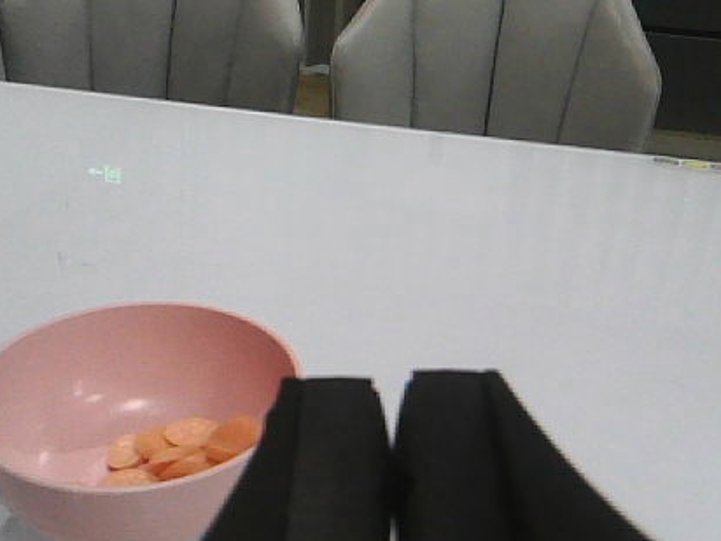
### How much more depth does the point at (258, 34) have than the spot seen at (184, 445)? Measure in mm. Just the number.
922

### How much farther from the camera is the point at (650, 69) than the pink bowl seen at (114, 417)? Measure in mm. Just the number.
768

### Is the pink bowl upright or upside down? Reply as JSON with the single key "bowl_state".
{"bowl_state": "upright"}

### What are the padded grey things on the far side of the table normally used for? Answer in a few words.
sitting on

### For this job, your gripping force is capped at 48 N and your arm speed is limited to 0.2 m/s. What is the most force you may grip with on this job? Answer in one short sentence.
I may grip with at most 48 N.

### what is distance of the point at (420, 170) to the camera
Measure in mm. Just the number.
791

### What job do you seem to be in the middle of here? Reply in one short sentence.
I seem to be moving orange, slice-like food pieces into or out of a pink bowl.

